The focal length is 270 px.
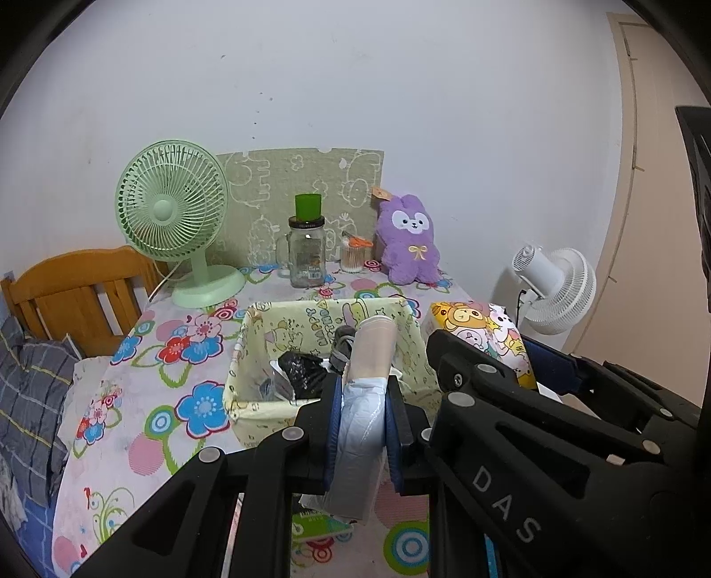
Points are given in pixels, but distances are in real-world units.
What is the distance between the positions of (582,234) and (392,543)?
1.256m

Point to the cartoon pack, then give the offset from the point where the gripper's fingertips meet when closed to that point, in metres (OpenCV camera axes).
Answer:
(480, 328), offset (0.060, -0.026, -0.007)

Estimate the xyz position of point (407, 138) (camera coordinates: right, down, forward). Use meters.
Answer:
(0.119, -0.420, 0.564)

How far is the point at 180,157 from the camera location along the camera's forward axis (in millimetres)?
306

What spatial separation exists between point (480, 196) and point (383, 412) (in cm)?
76.9

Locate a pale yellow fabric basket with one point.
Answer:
(249, 400)

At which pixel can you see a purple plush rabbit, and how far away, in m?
(409, 239), 0.578 m

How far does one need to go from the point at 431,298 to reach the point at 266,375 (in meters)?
0.369

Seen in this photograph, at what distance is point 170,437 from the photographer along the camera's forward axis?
244 mm

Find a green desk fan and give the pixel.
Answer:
[173, 222]

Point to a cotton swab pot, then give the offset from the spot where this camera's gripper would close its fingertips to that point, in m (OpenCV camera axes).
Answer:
(353, 255), offset (-0.010, -0.160, 0.484)

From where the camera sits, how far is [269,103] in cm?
45.6

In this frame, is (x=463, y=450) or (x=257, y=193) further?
(x=257, y=193)

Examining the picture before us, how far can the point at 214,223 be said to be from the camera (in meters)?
0.404

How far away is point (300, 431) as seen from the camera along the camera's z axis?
0.073 metres

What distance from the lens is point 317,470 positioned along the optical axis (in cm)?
6.4

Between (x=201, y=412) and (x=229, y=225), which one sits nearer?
(x=201, y=412)

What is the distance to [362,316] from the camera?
0.342 m

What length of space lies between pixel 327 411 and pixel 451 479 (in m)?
0.046

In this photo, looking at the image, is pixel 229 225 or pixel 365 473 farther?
pixel 229 225

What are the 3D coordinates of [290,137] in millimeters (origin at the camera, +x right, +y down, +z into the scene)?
(-153, -390, 513)

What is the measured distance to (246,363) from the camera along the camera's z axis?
0.257 meters

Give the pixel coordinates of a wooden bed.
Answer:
(76, 288)
